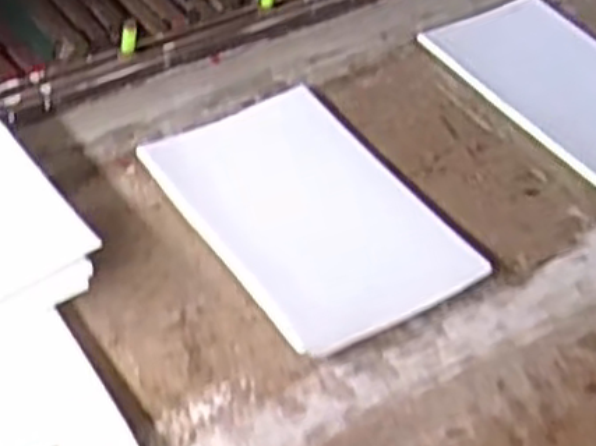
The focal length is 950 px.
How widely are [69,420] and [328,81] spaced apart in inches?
18.87

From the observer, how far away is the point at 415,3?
3.727ft

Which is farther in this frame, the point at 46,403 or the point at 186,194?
the point at 186,194

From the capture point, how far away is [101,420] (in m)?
0.731

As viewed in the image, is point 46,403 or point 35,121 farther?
point 35,121

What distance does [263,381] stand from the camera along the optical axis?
0.802 metres

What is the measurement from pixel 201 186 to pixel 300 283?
12.7 centimetres

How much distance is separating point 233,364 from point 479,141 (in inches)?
14.67

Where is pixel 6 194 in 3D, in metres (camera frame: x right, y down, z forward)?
(-0.255, -0.023, 0.810)

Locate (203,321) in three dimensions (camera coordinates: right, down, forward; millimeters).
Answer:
(-83, 84, 832)

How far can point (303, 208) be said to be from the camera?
0.899 meters

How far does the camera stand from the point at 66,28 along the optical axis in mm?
1513

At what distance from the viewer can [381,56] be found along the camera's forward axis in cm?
107.8

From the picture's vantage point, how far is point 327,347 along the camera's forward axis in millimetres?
829

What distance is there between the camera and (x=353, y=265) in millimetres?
877

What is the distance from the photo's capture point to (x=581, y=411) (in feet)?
2.765

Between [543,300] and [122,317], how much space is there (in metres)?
0.379

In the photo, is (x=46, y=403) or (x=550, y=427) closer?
(x=46, y=403)

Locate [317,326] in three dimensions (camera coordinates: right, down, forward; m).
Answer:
(0.014, 0.086, 0.836)

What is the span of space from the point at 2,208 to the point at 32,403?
17.4 cm

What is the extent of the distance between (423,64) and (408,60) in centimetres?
1.7
